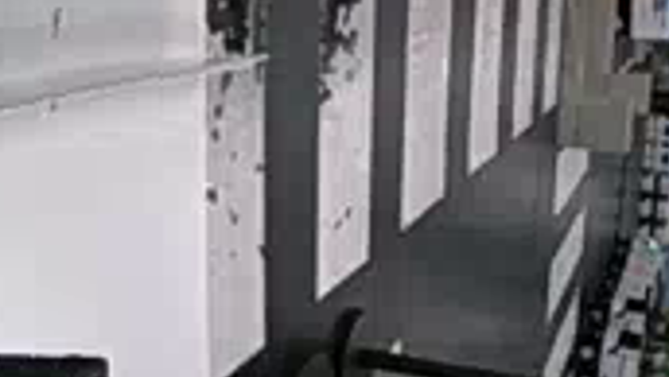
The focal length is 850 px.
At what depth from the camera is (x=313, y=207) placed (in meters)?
2.53

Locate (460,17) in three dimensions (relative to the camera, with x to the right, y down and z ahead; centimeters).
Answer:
(56.9, -76.5, 368.5)

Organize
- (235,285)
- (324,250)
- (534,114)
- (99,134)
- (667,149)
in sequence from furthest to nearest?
(667,149)
(534,114)
(324,250)
(235,285)
(99,134)

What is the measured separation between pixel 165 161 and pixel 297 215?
1.91 metres

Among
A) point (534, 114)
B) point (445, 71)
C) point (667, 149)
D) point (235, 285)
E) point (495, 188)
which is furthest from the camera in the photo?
point (667, 149)

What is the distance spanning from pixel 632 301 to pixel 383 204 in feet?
26.35

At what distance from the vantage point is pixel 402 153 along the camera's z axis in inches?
125.69

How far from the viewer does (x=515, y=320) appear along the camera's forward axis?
5.70m

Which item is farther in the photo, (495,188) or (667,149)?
(667,149)

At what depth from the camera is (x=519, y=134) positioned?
507.7cm

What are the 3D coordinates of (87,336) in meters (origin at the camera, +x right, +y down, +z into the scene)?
(-0.138, 0.083, 0.504)

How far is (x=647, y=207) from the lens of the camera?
13428 mm

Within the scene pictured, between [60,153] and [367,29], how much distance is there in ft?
7.65

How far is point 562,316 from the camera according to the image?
25.795ft

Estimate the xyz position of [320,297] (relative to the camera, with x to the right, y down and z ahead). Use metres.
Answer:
(-0.033, 0.334, 2.685)

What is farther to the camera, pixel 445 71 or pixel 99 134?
pixel 445 71

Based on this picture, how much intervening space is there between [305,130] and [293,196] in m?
0.19

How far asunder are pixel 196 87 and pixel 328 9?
1.94m

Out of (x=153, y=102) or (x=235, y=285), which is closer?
(x=153, y=102)

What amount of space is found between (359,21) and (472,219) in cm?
189.7

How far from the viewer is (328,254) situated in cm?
268.0

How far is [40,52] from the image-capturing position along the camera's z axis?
44.3 centimetres

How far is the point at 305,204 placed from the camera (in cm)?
247.6
